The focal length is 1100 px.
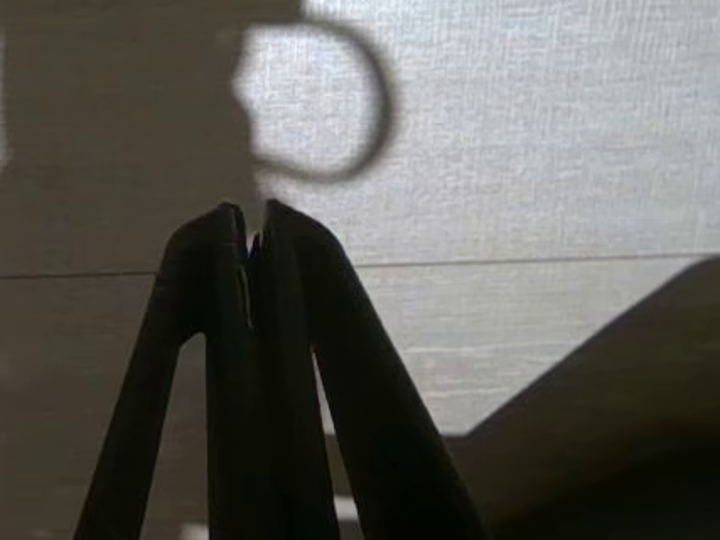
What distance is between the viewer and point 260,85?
18.19 inches

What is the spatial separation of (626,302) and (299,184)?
0.158 metres

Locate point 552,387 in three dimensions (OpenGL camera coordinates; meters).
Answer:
(0.086, -0.054, -0.537)

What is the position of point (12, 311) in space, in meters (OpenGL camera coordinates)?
(-0.157, -0.018, -0.483)

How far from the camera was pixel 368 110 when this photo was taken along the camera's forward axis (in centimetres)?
47.3

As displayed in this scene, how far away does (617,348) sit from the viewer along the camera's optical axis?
533mm

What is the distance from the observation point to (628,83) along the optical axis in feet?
1.592

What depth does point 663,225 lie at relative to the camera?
1.681 ft

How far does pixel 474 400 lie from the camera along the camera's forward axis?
0.534 metres

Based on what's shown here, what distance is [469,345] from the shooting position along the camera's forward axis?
20.57 inches

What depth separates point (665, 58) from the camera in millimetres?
484

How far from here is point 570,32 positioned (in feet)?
1.552

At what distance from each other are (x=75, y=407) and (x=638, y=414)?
264 mm

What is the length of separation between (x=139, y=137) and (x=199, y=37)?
4.9 cm

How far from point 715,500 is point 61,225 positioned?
30.3 centimetres

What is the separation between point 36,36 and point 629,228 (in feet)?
0.881

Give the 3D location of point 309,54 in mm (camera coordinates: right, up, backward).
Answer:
(-22, 89, -460)
